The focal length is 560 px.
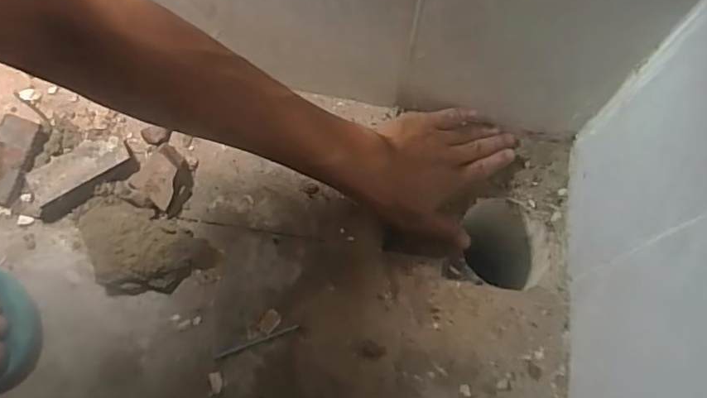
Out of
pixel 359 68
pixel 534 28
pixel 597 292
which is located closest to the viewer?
pixel 534 28

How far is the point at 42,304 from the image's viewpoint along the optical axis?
462 mm

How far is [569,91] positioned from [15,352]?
492 mm

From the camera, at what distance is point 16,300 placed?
449mm

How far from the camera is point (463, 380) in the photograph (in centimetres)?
45.8

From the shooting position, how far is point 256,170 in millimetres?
511

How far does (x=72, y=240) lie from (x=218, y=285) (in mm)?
138

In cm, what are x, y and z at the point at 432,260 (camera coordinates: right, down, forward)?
(6.7, 5.2, 49.4)

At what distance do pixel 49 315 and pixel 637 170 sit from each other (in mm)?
475

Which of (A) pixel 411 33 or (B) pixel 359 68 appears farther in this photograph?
(B) pixel 359 68

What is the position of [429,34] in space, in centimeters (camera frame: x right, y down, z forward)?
(5.7, -12.6, 42.1)

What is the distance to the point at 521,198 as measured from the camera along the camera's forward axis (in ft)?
1.764

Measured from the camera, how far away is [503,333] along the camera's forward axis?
0.470m

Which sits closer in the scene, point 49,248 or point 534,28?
point 534,28

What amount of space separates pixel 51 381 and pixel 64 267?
92 millimetres

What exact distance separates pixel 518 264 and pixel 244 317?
12.32 inches

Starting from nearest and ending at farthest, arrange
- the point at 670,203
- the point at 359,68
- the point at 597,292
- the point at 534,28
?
the point at 670,203 < the point at 534,28 < the point at 597,292 < the point at 359,68

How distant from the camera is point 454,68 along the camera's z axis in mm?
456

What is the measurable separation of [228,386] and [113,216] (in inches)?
6.80

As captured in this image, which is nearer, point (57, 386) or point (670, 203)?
point (670, 203)

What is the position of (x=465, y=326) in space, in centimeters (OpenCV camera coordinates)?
(9.1, 10.4, 47.2)

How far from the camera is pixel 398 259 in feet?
1.607

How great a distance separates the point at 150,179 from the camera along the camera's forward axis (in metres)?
0.481
